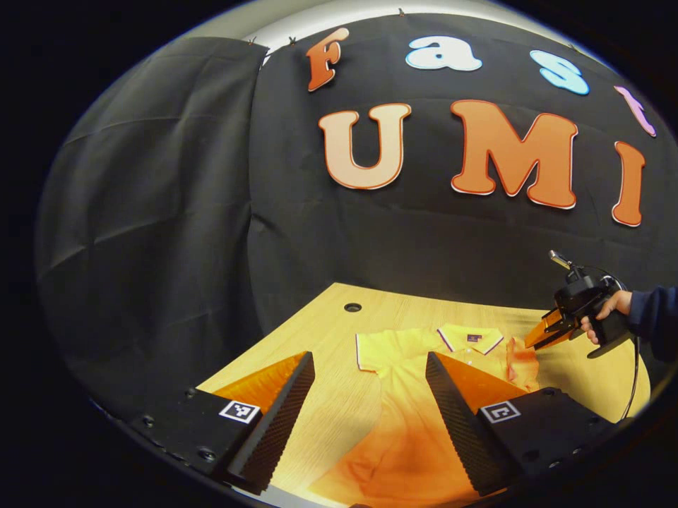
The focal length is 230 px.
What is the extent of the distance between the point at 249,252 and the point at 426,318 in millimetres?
689

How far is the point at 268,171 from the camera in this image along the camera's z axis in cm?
74.0

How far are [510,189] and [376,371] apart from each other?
1.914 feet

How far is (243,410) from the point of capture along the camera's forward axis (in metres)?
0.066

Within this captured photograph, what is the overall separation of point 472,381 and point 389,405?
0.912ft

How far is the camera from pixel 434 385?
0.113 meters

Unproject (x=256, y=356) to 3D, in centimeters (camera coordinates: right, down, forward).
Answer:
(-18.6, 24.7, 42.1)

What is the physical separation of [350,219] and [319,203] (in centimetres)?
13.0

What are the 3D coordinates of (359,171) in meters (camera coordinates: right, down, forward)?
(0.055, -0.286, 0.647)

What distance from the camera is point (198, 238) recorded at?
667 mm

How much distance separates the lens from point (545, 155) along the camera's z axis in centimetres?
33.5

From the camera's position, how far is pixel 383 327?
0.514 meters

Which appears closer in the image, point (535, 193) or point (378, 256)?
point (535, 193)

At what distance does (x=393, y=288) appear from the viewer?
0.709m

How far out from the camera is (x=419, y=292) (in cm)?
67.7

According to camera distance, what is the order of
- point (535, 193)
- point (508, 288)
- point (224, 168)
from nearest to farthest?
point (535, 193) → point (508, 288) → point (224, 168)

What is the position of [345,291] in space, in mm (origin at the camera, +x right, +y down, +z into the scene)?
(20, 135, 718)

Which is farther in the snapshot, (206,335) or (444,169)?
(206,335)

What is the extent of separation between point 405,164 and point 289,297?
68.2cm

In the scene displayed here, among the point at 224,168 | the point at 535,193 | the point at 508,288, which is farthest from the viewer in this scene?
the point at 224,168

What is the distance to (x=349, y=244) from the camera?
30.38 inches

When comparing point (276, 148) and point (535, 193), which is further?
point (276, 148)

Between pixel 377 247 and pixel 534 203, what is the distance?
0.508 metres
